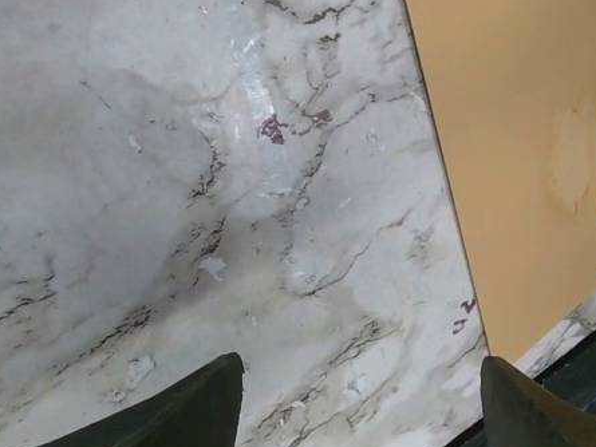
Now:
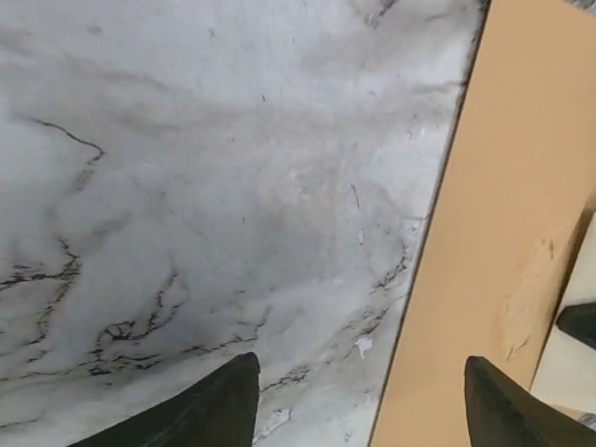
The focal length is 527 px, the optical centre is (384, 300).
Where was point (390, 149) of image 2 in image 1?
[114, 18]
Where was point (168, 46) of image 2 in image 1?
out of view
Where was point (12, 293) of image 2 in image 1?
out of view
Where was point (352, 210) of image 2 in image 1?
[102, 114]
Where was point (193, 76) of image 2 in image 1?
out of view
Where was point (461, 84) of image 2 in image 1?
out of view
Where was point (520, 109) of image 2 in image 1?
out of view
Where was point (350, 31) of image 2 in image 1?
out of view
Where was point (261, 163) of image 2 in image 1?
out of view
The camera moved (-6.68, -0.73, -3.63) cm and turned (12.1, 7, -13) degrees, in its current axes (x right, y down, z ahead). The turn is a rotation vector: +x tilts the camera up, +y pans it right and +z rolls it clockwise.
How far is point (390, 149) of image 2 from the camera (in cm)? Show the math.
Same point in image 1: (114, 18)
Lens distortion: small
With the camera's turn undone = (114, 18) rotated by (-12.1, -7, 13) degrees = (117, 79)
Disparity in x = 117 − 390 = -273 px
Pixels from centre = 117 − 384 = -267 px
Depth = (focal length × move right − pixels from centre × move ahead) ÷ disparity = (527 × (-6.68) − (-267) × (-3.63)) ÷ (-273) = (-3520.36 − 969.21) ÷ (-273) = -4489.57 ÷ (-273) = 16.4 cm
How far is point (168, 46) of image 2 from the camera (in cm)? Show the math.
Same point in image 1: out of view, so can't triangulate
Estimated depth ≈ 11.7 cm
